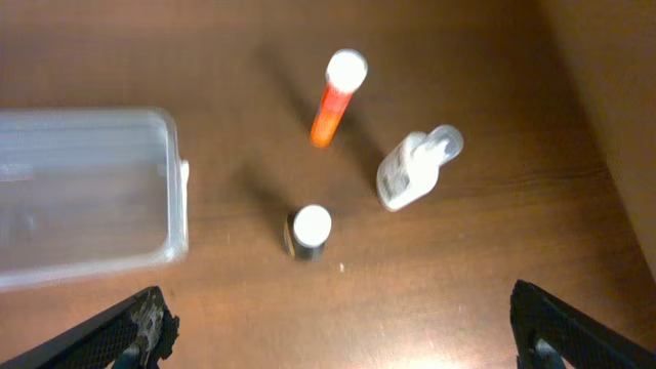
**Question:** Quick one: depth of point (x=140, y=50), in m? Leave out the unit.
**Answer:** 0.414

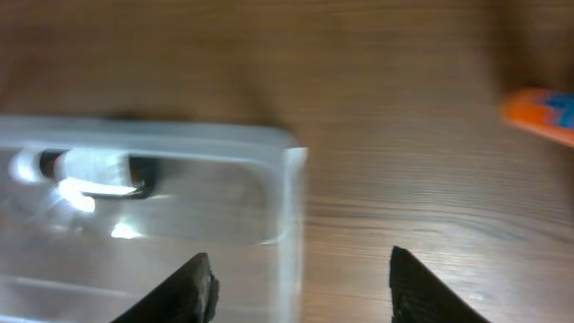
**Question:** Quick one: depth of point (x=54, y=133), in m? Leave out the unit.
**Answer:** 0.277

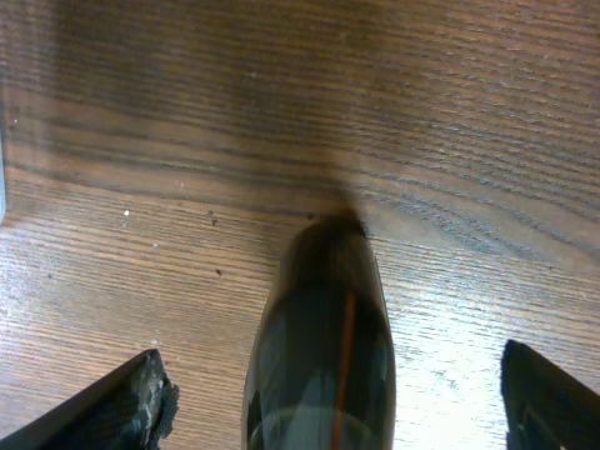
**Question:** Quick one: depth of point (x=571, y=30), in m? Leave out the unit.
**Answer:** 0.118

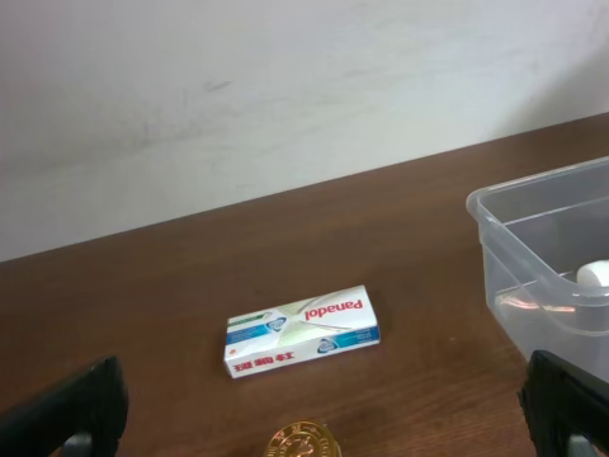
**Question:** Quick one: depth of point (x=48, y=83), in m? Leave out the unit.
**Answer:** 0.554

